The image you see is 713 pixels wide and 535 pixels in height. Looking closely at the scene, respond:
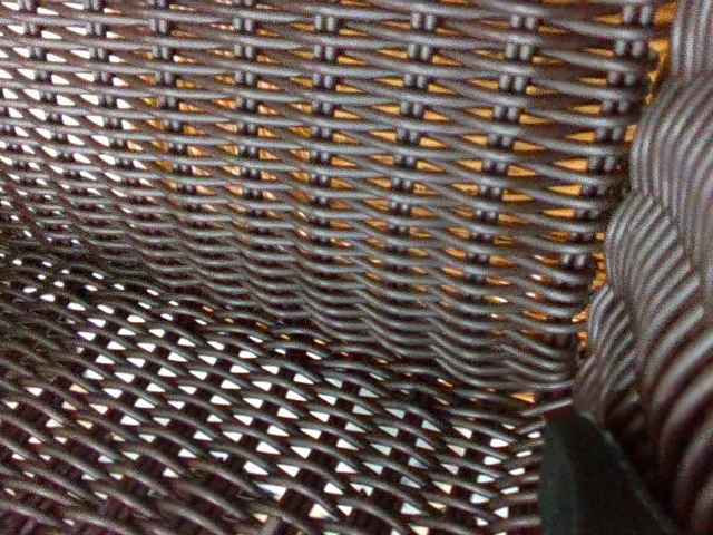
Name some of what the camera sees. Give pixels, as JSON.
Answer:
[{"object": "dark weave", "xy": [334, 222]}]

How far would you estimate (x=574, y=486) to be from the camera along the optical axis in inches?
3.78

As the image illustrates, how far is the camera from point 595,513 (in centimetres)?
9.0
